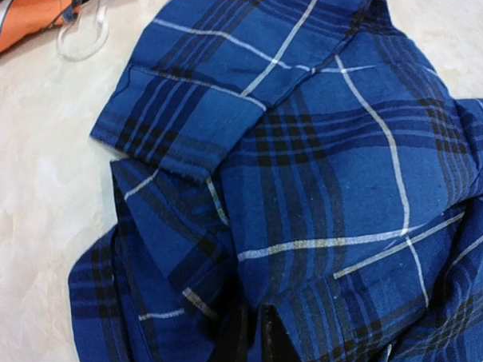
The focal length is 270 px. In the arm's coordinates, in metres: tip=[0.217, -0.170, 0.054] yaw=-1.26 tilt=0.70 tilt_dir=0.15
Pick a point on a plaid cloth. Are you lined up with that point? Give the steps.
Plaid cloth: pixel (307, 176)
Going straight down, the gripper lands at: (241, 293)
Offset right in the picture ≈ 0.027 m
Offset up in the picture ≈ 0.059 m
Picture right, in the arm's axes = (cos(yaw), sin(yaw)) = (cos(-1.26), sin(-1.26)) = (0.306, -0.952)
Picture up, in the arm's axes = (-sin(yaw), cos(yaw)) = (0.952, 0.306)
Move = offset right × picture right + offset up × picture up = 0.027 × (0.306, -0.952) + 0.059 × (0.952, 0.306) = (0.064, -0.008) m
New position = tip + move = (0.217, -0.170) + (0.064, -0.008) = (0.281, -0.178) m
Distance to move = √(0.064² + (-0.008)²) = 0.064 m
Lined up (within 0.02 m)? 0.064 ≥ 0.02, so no
